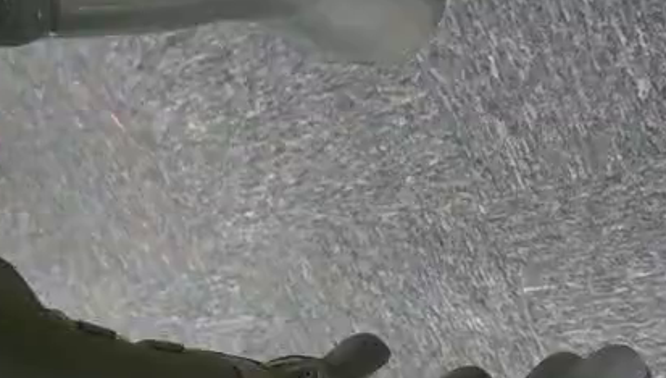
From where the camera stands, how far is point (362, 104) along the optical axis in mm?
828

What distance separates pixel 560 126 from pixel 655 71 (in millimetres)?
111

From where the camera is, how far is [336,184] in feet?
3.002

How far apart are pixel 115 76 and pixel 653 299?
789 millimetres

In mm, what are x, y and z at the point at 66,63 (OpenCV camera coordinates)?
(-380, -177, 1125)

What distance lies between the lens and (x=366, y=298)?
985 mm

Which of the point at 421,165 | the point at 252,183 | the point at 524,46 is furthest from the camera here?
the point at 252,183

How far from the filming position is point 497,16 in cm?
67.8

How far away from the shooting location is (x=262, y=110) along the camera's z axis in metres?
0.927

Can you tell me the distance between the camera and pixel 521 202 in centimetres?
75.9

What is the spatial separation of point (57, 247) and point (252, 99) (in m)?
0.693

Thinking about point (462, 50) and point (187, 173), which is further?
point (187, 173)

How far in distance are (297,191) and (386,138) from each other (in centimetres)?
18.2

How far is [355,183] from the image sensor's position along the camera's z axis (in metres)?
0.893

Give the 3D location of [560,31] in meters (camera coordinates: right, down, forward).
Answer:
(0.212, -0.147, 0.646)

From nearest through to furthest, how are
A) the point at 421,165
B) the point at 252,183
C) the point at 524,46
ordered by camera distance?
the point at 524,46
the point at 421,165
the point at 252,183

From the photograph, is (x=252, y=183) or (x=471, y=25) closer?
(x=471, y=25)

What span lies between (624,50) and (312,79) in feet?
1.218

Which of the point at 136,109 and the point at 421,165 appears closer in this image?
the point at 421,165

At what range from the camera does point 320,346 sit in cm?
110.6

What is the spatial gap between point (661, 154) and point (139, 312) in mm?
1037

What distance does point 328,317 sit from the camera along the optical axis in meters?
1.055

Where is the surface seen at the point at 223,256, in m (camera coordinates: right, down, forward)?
(-0.167, 0.107, 1.132)
